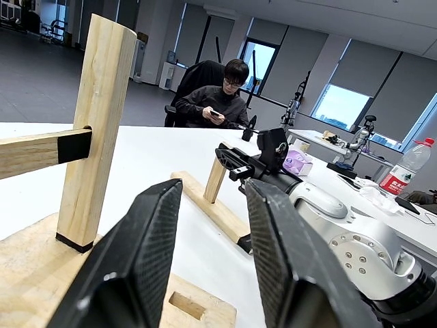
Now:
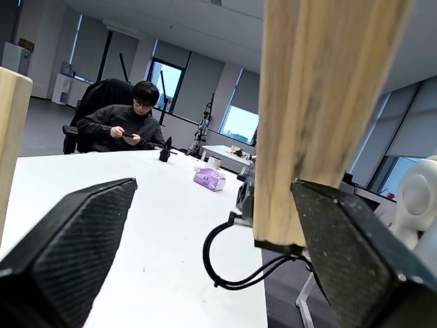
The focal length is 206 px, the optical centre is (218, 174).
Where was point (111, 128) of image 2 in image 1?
[203, 109]
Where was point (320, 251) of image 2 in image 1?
on the gripper
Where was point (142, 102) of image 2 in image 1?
[231, 80]
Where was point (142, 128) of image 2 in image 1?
[229, 108]
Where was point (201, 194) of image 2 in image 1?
hidden
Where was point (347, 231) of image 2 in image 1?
on the gripper
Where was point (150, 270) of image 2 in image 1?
[223, 237]
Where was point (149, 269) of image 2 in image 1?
[222, 236]
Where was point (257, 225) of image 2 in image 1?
moved
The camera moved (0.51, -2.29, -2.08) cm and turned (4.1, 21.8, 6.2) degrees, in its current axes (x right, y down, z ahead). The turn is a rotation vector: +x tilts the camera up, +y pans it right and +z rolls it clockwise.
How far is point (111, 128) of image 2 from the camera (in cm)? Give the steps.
Match in image 1: (203, 109)
Lens distortion: small
Without the rotation = (203, 109) rotated by (-4.1, -21.8, -6.2) degrees = (112, 125)
Parallax in y = 125 - 128 = -3 px, too small to triangulate
Depth ≈ 138.9 cm
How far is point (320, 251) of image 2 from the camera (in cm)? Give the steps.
Match in image 1: it moves with the camera, so can't triangulate
Depth ≈ 7.4 cm
